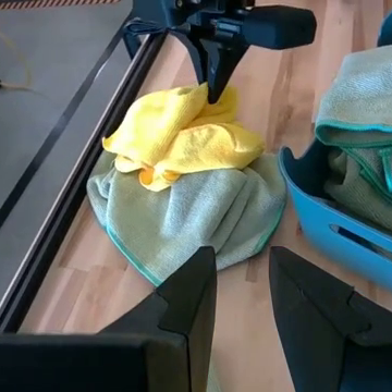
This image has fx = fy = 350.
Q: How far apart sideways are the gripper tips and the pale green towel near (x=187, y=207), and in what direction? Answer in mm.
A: 36 mm left
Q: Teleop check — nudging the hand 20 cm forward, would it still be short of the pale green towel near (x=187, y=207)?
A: yes
